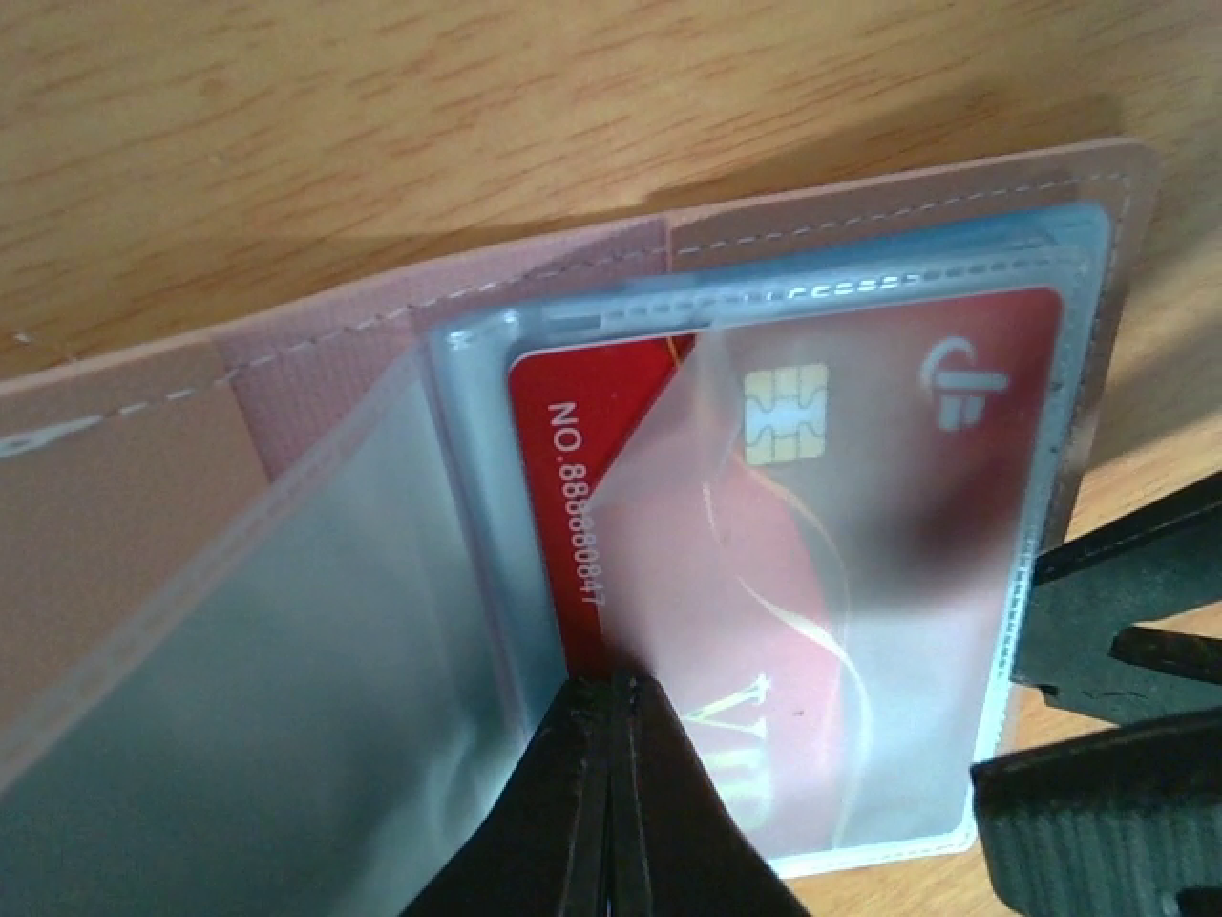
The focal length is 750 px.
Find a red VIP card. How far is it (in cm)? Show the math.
Position in the image: (753, 562)
Edge pixels: (557, 618), (1013, 558)
Size in pixels = √((1013 - 557)² + (618 - 558)²) = 460 px
Actual size ≈ 5.5 cm
Distance = focal length · actual size / size in pixels = 750 · 5.5 / 460 = 9.0 cm
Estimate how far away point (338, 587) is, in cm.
7.8
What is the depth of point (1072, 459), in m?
0.106
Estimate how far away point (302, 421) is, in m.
0.071
